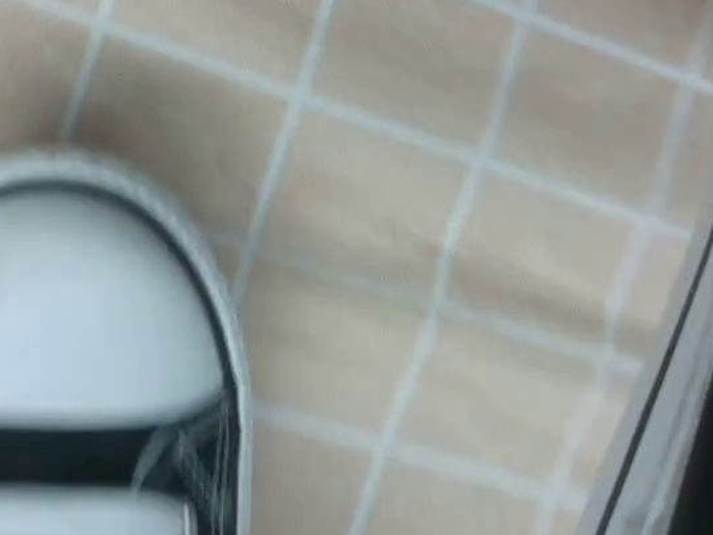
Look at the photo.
Q1. distance from camera to the spot at pixel column 114, row 260? (Unit: cm) Just the number.
A1. 23.8

Q2. From this vantage point, how far off is the spot at pixel column 498, row 128? (Unit: cm) Just the number.
A2. 31.1

Q3. From the camera, how far is the spot at pixel column 311, row 24? (Unit: cm) Just the number.
A3. 29.9

Q4. Need the closer of the spot at pixel column 509, row 25 and the spot at pixel column 68, row 505 to the camera.
A4. spot at pixel column 68, row 505

Q5. Depth estimate for the spot at pixel column 49, row 485, please. (Unit: cm) Just the number.
A5. 22.8

Q6. what is distance of the spot at pixel column 344, row 138 to the camera
(Unit: cm) Just the number.
A6. 30.2

